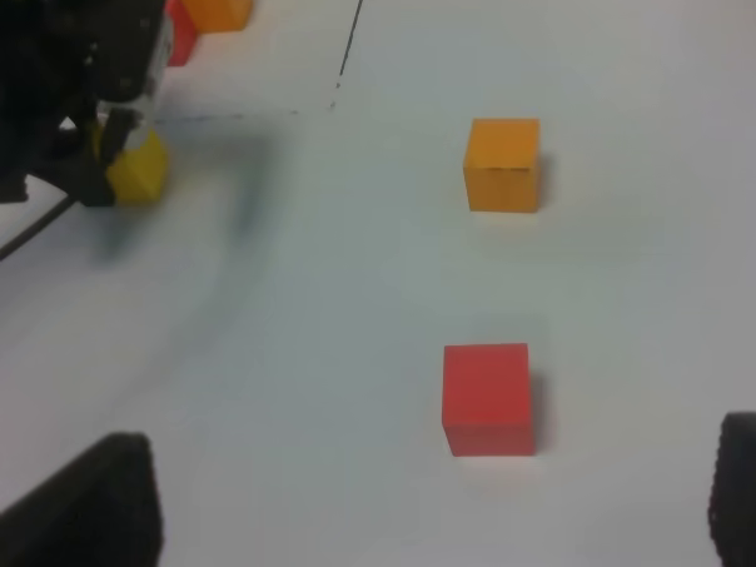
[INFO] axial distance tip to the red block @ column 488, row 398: 20.1 centimeters
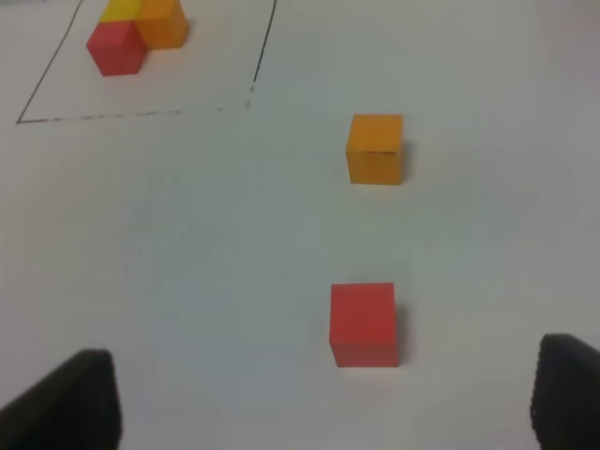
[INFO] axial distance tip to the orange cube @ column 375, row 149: 32.5 centimeters
